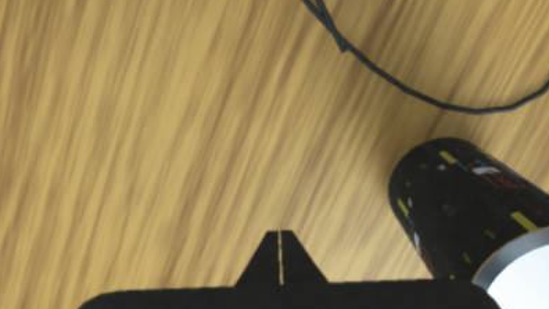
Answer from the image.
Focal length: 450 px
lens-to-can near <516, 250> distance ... 0.165 m
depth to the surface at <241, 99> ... 0.267 m
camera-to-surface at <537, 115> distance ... 0.273 m
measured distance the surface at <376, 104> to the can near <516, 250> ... 0.126 m
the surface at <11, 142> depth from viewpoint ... 0.272 m
